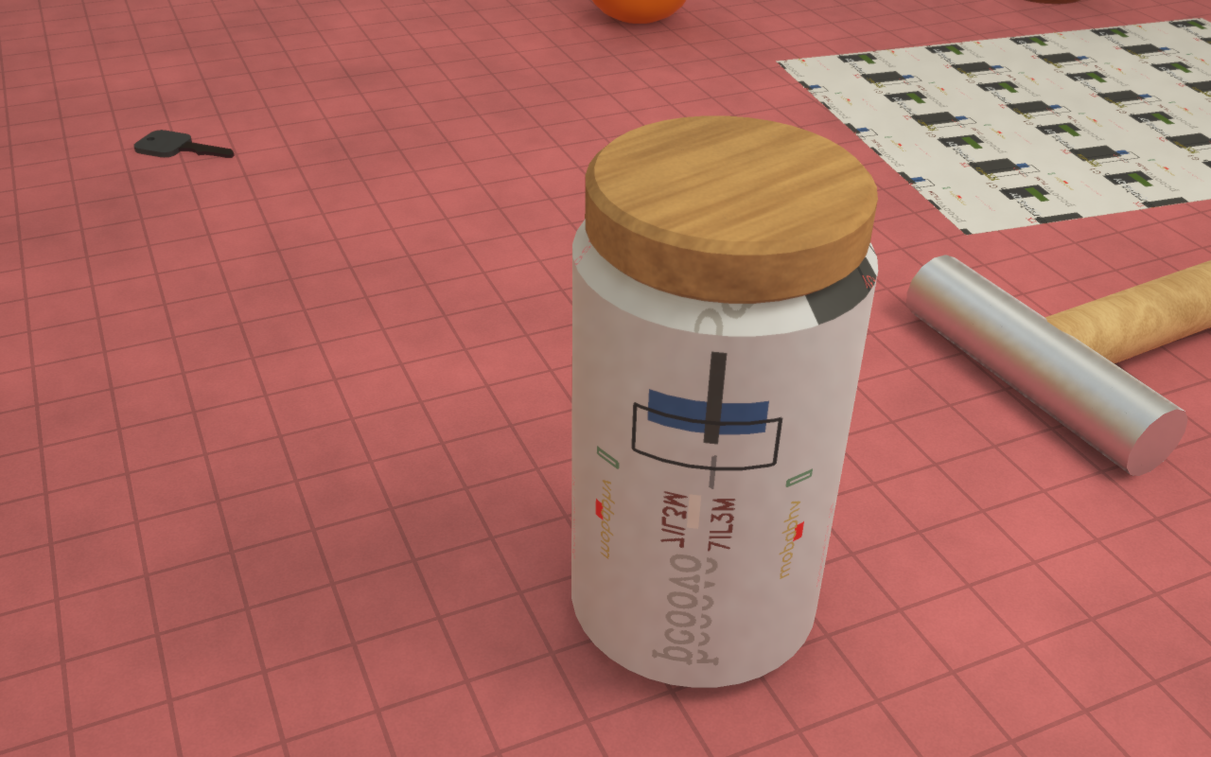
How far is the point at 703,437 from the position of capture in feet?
0.873

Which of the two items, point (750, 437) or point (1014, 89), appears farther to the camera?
point (1014, 89)

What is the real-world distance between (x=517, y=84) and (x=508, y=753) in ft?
1.428

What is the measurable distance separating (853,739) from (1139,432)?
151mm

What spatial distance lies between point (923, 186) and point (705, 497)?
0.338 metres

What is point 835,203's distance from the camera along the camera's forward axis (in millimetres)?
255

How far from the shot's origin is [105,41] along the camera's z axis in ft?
2.280

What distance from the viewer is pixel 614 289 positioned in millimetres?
259

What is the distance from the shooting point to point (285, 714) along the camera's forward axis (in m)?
0.314

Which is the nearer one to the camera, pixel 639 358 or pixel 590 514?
pixel 639 358

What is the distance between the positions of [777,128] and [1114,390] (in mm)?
181

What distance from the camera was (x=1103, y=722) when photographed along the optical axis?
1.042 ft

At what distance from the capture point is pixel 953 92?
65.8 centimetres

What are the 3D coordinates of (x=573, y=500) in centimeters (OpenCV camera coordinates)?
(-0.8, 3.2, 31.5)

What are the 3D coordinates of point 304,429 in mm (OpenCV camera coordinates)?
(-104, 18, 410)

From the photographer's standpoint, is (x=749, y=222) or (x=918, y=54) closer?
(x=749, y=222)

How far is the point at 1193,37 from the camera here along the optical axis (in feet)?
2.408
